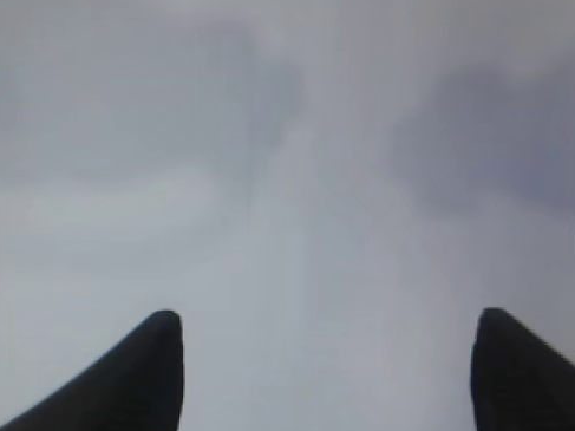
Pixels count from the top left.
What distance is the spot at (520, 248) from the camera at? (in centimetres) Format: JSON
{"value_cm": 25.8}
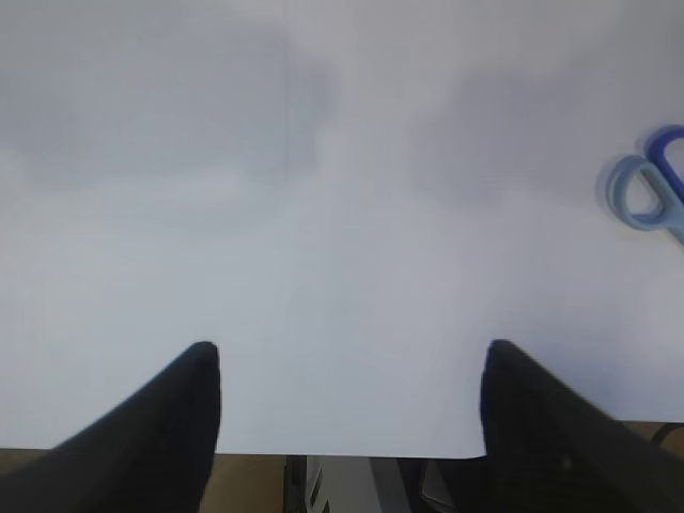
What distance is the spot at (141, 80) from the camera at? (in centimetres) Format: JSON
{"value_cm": 22.1}
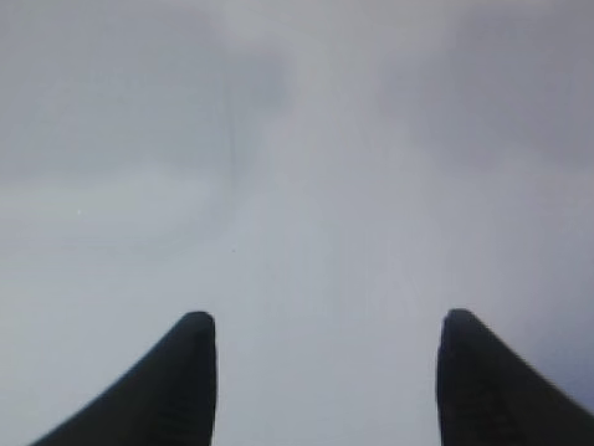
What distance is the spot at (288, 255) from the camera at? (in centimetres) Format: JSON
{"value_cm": 24.4}
